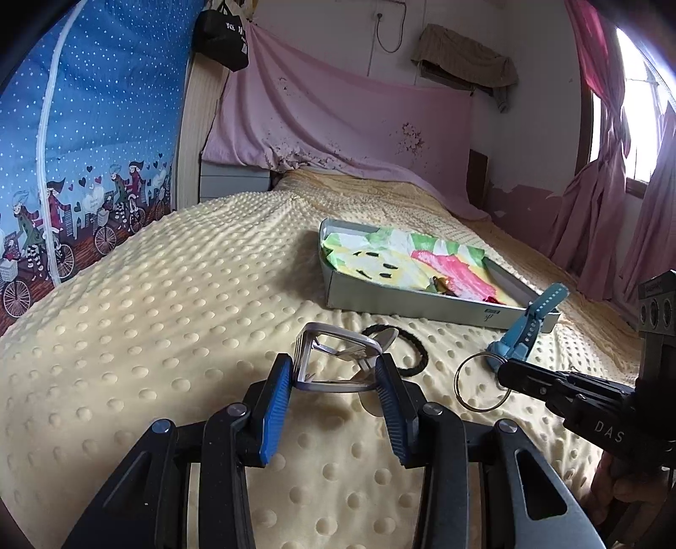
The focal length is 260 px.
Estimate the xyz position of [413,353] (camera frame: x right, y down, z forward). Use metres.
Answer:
(0.065, 0.048, 0.202)

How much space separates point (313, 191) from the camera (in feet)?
3.118

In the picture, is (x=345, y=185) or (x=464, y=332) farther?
(x=345, y=185)

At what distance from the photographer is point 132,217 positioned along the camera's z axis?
67.3 centimetres

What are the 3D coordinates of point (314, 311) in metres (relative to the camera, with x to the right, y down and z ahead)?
(-0.017, 0.016, 0.233)

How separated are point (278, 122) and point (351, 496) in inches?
64.95

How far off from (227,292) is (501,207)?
188.6 cm

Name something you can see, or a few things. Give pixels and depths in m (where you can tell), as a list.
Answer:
- black hair tie [405,350]
- yellow dotted bed cover [169,295]: 0.198 m

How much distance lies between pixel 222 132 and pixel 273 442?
1561 mm

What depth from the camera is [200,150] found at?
114.7 cm

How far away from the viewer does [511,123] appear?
1.238 m

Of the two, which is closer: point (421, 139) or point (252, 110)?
point (252, 110)

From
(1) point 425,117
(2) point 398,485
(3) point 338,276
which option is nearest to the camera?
(2) point 398,485

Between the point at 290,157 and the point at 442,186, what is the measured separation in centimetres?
104.4

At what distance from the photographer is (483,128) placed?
4.689 feet

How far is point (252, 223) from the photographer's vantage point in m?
0.405

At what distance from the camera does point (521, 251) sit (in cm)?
102.0

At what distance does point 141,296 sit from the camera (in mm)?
184
